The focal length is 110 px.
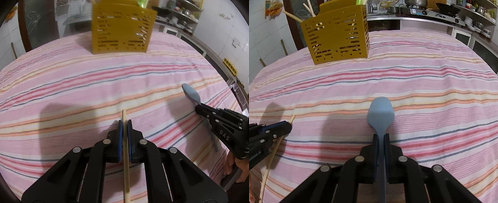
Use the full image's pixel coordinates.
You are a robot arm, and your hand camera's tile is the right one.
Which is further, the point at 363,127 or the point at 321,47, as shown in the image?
the point at 321,47

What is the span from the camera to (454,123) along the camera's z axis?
0.118 m

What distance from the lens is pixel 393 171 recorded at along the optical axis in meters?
0.068

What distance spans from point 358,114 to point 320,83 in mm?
114

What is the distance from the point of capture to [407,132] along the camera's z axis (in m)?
0.124

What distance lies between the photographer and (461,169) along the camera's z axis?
8.0 cm

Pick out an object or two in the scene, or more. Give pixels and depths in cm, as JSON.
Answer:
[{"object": "yellow slotted utensil holder", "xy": [338, 39], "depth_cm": 22.3}, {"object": "light blue spoon", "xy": [381, 112], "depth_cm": 13.8}, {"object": "pink striped tablecloth", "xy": [434, 89], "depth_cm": 16.0}]

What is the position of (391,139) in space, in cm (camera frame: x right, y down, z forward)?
(2.0, 4.2, 12.2)

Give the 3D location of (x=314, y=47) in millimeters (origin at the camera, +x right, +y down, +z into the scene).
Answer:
(-150, -137, 235)

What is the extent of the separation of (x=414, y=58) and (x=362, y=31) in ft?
0.419

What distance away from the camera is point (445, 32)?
0.866 metres

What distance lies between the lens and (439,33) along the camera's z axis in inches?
14.04

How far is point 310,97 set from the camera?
183 mm

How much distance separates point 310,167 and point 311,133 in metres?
0.047

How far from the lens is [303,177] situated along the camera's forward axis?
0.096 meters

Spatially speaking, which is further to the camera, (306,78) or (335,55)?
(335,55)

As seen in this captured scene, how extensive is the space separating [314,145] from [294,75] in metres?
0.235
